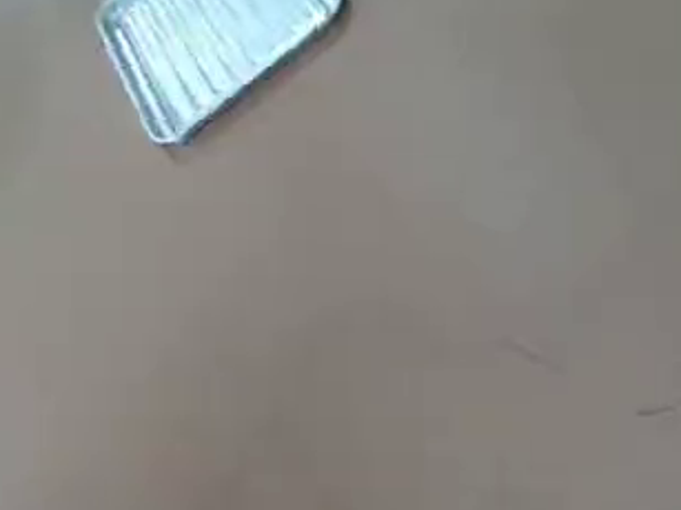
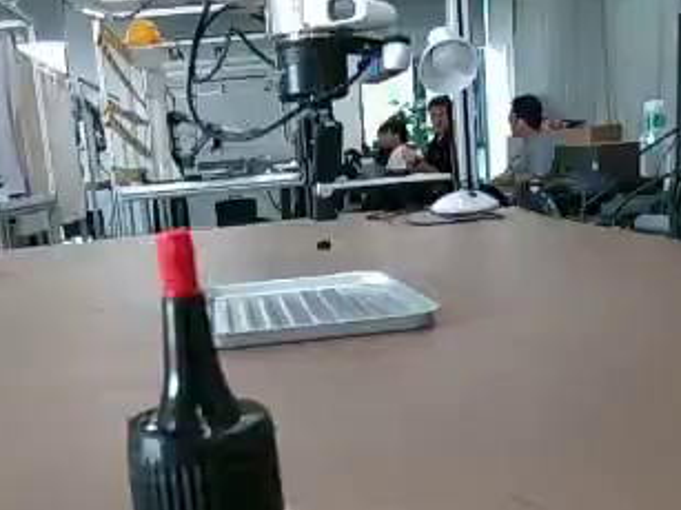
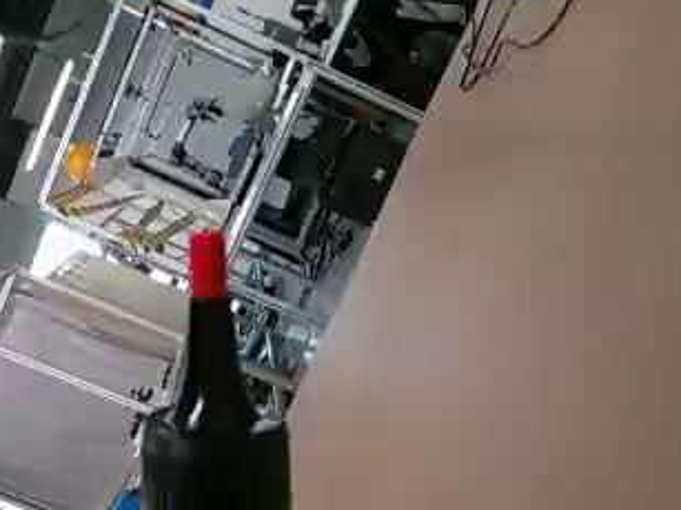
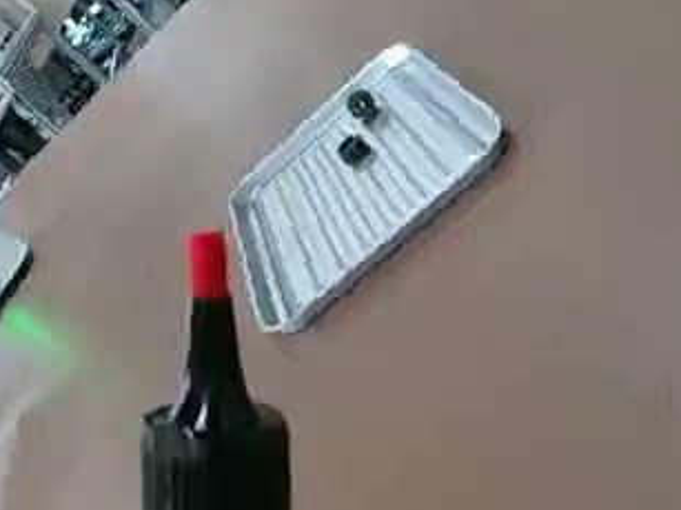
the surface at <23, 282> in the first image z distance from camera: 729 millimeters
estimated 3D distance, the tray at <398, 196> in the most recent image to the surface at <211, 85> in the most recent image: 622 millimeters
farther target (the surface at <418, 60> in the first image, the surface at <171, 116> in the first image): the surface at <171, 116> in the first image
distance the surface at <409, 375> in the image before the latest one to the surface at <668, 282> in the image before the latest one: 409 millimeters
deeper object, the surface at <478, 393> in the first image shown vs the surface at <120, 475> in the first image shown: the surface at <120, 475> in the first image shown
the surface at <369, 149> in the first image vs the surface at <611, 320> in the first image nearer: the surface at <611, 320> in the first image
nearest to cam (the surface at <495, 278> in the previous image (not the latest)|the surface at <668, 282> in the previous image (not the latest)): the surface at <668, 282> in the previous image (not the latest)
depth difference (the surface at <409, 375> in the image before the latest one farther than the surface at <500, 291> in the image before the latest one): 128 millimeters
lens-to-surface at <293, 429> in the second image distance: 443 millimeters
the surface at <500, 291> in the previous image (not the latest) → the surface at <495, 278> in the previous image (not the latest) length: 22 millimeters
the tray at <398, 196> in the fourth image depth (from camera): 568 millimeters
